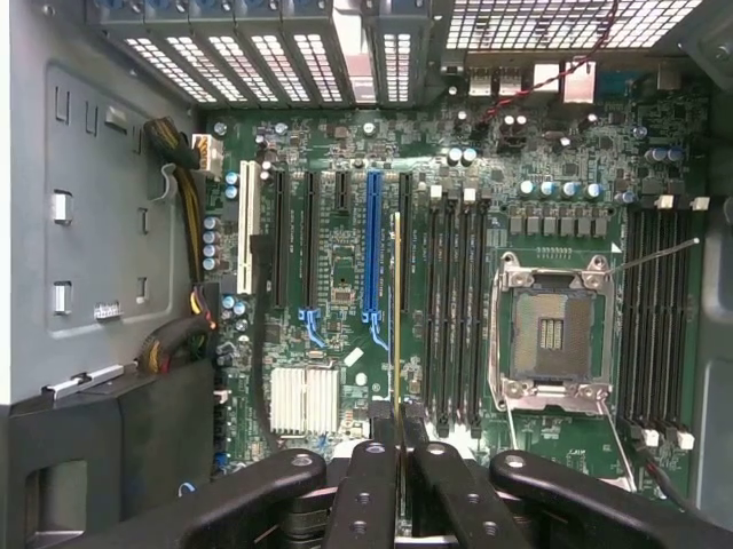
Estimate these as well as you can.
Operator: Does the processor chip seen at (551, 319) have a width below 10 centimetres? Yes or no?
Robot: yes
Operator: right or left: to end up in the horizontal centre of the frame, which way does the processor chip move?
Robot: left
